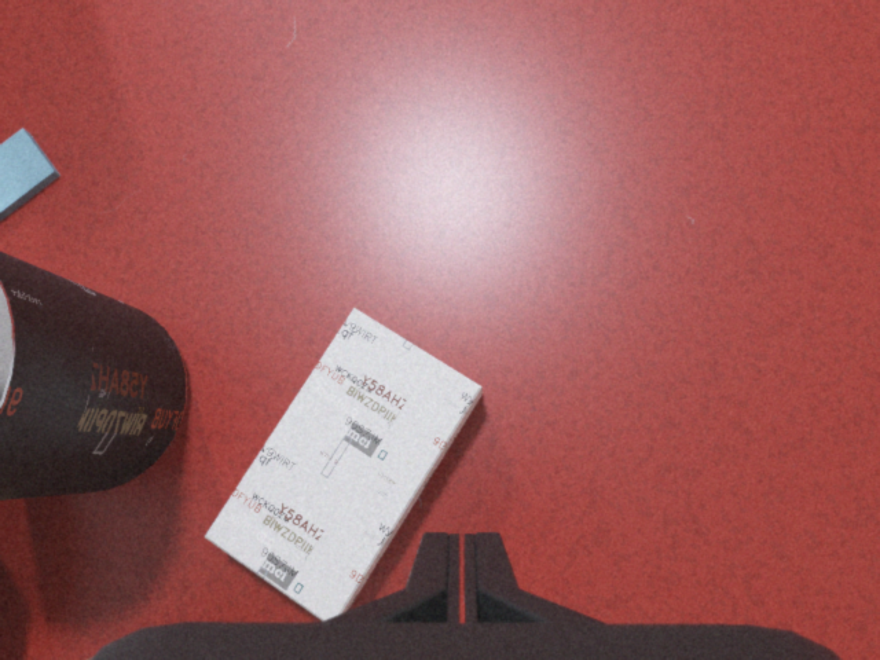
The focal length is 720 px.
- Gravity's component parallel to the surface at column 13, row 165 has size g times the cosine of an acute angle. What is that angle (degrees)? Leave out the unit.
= 90
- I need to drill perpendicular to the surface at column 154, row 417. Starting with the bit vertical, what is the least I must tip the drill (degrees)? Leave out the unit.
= 90
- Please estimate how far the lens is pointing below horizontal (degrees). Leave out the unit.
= 79
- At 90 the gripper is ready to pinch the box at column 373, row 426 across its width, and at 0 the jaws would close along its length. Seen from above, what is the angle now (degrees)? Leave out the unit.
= 58
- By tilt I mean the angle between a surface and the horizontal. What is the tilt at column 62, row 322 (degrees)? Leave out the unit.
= 90
